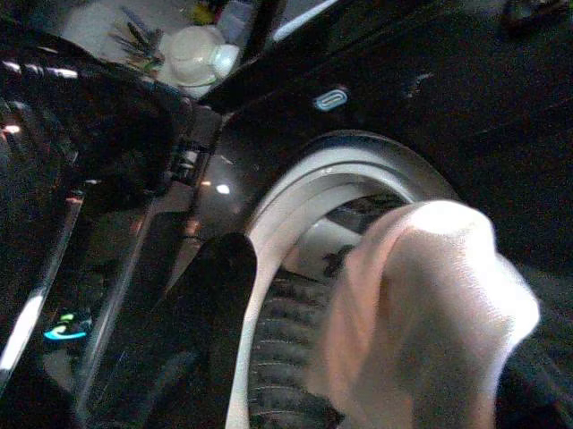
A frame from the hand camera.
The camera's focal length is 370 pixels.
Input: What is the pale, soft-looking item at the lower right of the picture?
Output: It is a piece of white or pale pink cloth.
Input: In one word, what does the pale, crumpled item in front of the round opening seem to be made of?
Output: Fabric
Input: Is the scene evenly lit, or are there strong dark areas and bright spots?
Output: The scene is mostly dark, with a few bright, overexposed spots.
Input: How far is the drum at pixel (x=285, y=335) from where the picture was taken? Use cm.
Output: 58.9 cm from the camera.
